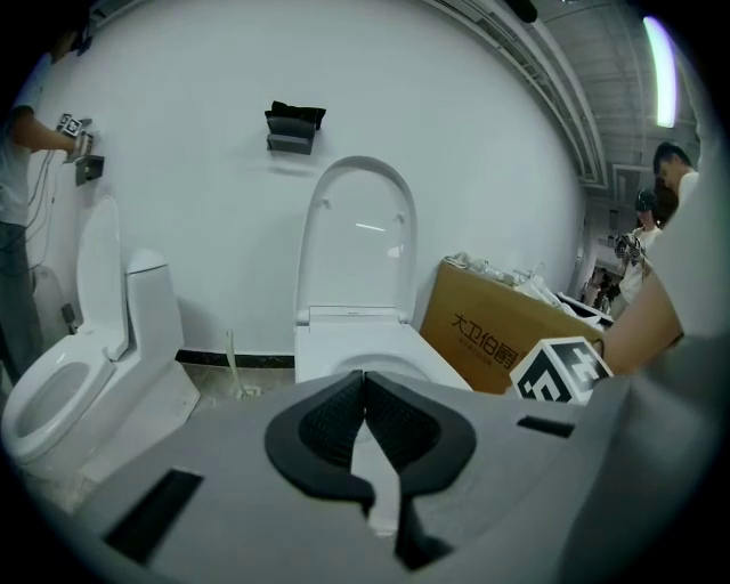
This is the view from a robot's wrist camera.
how far away is the lid at pixel x=356, y=232 from the camera in this shot
Give it in inches. Use a full sentence.
Answer:
The z-distance from the camera to the lid at pixel x=356, y=232 is 20.9 inches.
How far are the lid at pixel x=356, y=232 and pixel x=423, y=236 from each other? Give it in inches. Use a full sentence.
Answer:
A string stretched from the lid at pixel x=356, y=232 to pixel x=423, y=236 would measure 17.8 inches.
Tell me the distance from the viewpoint to pixel x=436, y=143. Give it in inches. Tell me briefly.
Answer:
The range from the camera to pixel x=436, y=143 is 26.3 inches.
I want to know how far pixel x=481, y=269 is from the camera. Give it in inches. Tell me briefly.
Answer:
The distance between the lens and pixel x=481, y=269 is 31.2 inches.
Between pixel x=422, y=374 and pixel x=423, y=236, which is nearer the lens? Use a full sentence.
Answer:
Measured from the camera, the closer of pixel x=423, y=236 and pixel x=422, y=374 is pixel x=422, y=374.
Along the viewing direction, how far away is pixel x=319, y=373? Give it in inches. Use a full sentence.
Answer:
From the look of it, pixel x=319, y=373 is 13.2 inches from the camera.
